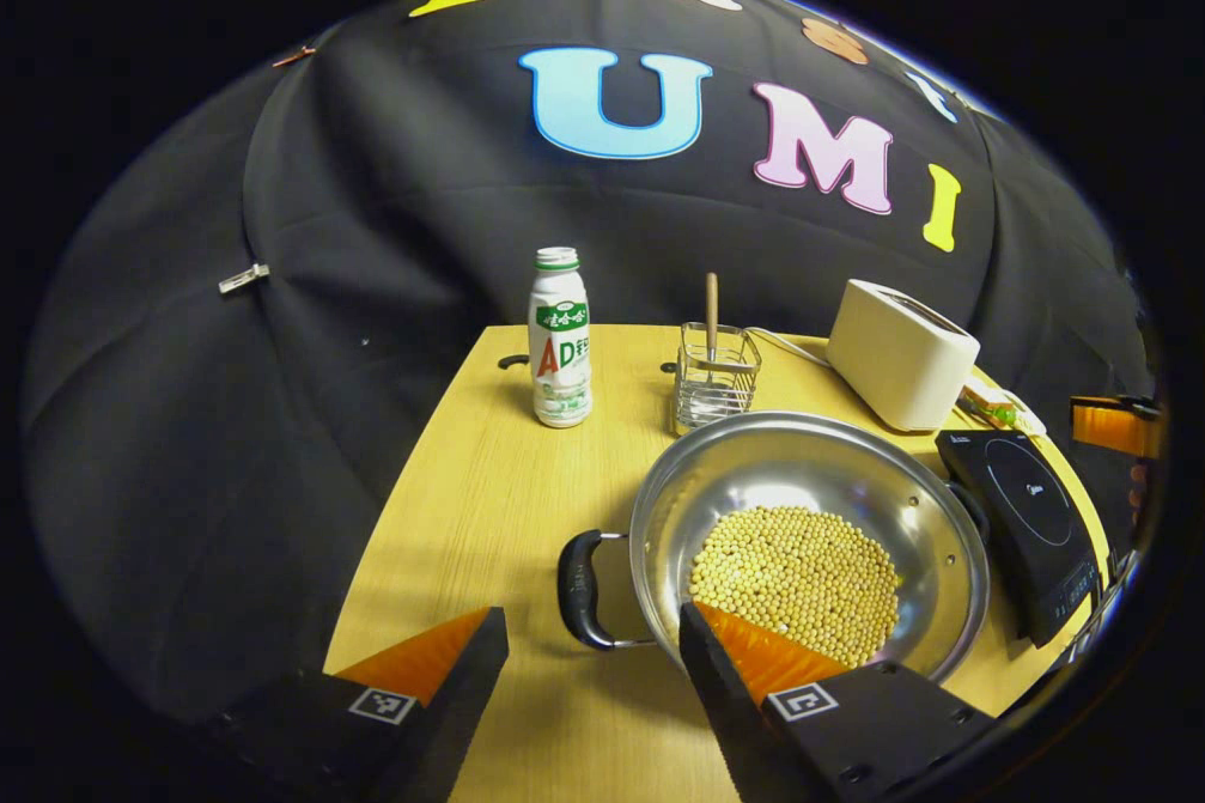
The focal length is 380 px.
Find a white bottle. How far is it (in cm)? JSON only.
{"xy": [555, 306], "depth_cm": 31.6}
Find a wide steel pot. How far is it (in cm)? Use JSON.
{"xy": [762, 458], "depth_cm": 28.8}
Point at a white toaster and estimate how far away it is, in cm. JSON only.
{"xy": [901, 351], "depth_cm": 35.0}
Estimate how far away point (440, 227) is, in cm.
50.2
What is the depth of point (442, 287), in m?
0.588
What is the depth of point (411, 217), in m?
0.477
